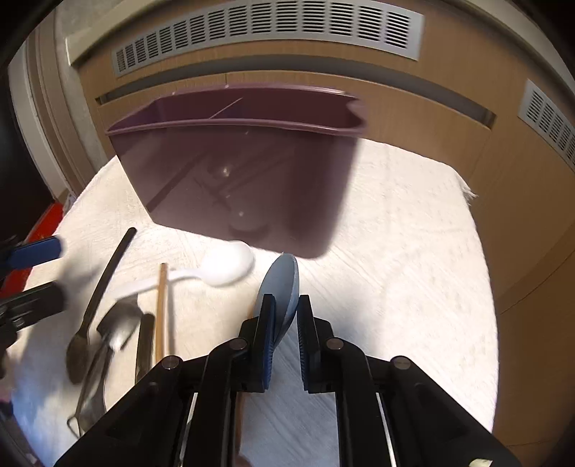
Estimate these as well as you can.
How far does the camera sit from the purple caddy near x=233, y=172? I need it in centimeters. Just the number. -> 11.8
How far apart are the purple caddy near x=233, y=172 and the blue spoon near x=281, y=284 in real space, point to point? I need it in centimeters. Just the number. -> 6.7
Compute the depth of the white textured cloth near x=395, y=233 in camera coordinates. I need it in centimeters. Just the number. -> 18.6
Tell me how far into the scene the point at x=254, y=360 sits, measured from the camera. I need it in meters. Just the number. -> 0.067
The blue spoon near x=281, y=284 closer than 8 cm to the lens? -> No
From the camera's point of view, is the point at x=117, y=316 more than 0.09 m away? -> Yes
